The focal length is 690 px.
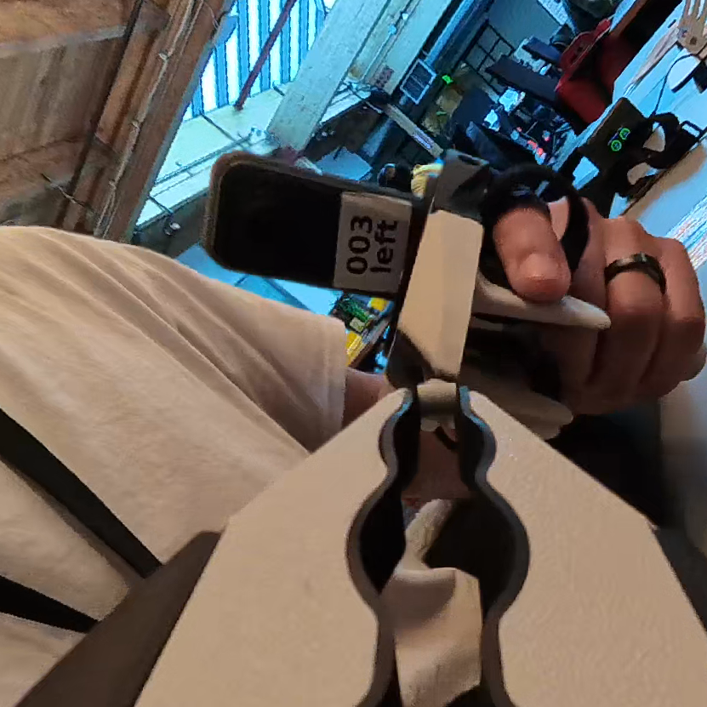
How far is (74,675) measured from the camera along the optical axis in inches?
2.92

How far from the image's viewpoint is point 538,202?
0.698 feet

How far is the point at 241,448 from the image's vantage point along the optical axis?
1.217 ft

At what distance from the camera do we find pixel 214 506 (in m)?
0.336

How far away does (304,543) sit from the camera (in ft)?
0.301

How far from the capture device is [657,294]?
0.740 ft
